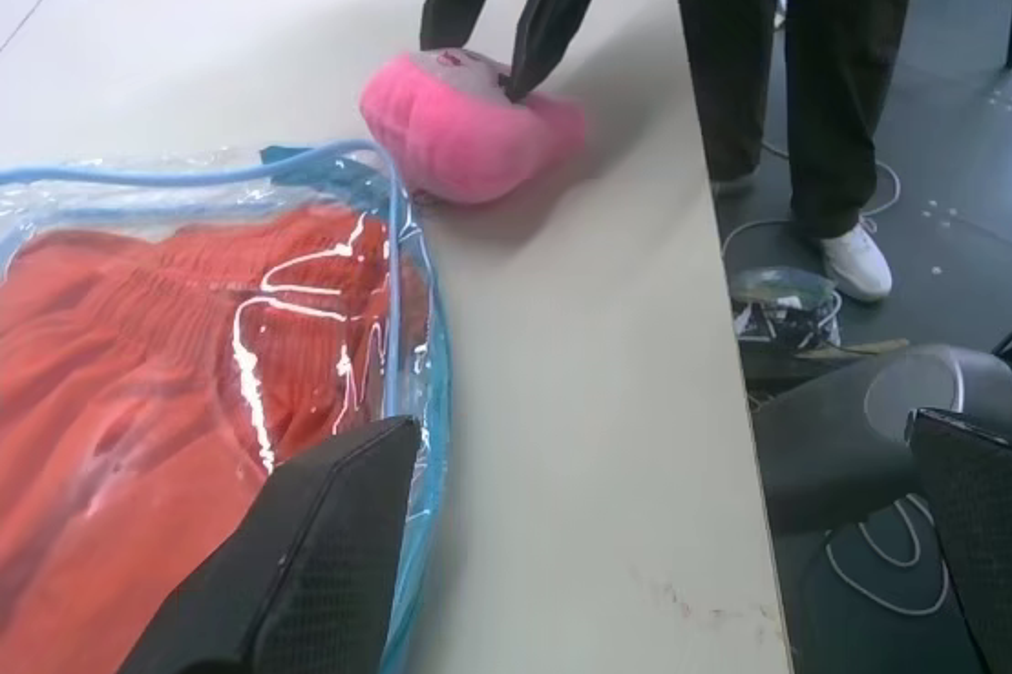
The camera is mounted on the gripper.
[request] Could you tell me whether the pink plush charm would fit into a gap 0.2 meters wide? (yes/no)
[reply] Yes.
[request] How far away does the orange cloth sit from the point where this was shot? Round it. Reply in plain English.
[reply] About 0.26 meters from the camera.
